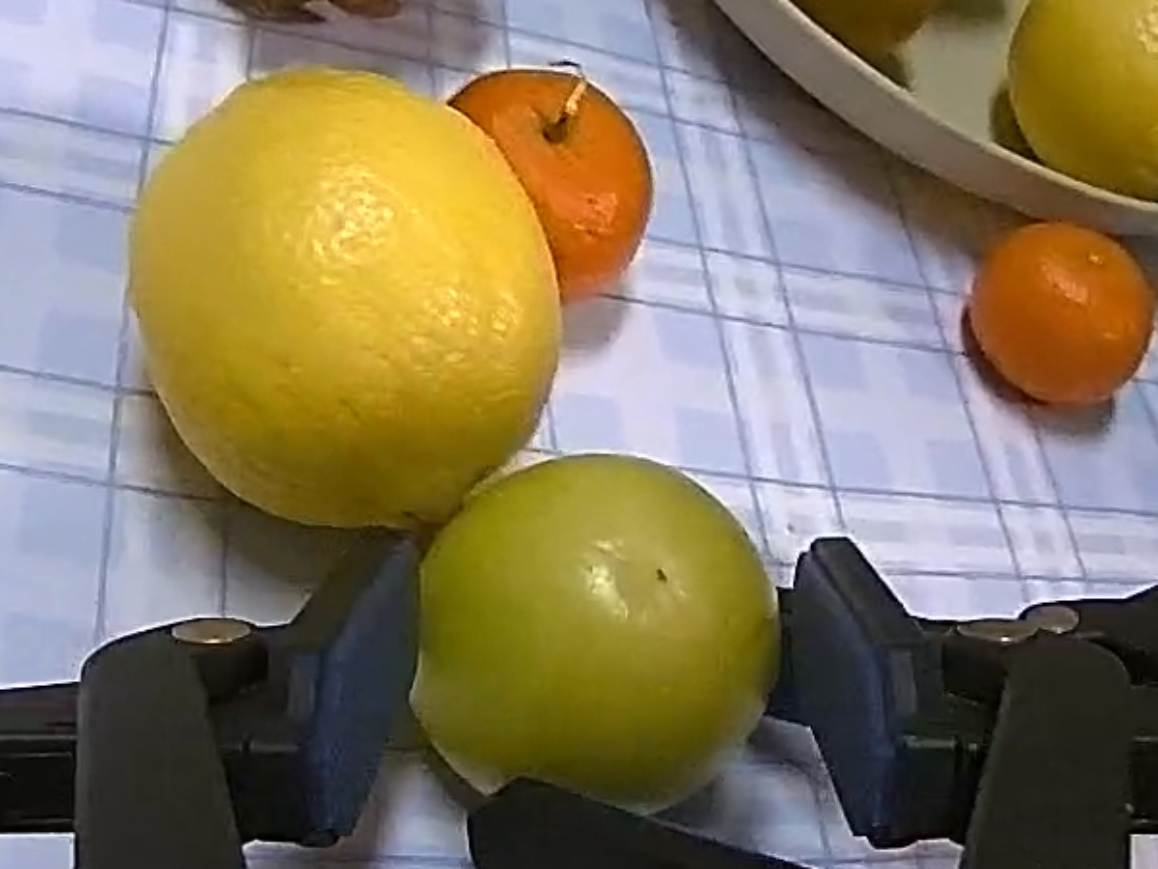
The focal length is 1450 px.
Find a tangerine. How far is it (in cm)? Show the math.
Pixel: (1060, 302)
Edges: (1021, 393), (1100, 234)
Apparent size = √((1100 - 1021)² + (393 - 234)²) = 178 px
Physical size ≈ 3.4 cm
Distance from the camera = focal length · physical size / apparent size = 1450 · 3.4 / 178 = 27.7 cm
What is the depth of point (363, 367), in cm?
16.3
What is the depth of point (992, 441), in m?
0.262
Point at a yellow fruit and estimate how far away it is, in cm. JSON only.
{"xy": [340, 257], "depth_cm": 16.5}
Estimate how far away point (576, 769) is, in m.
0.145
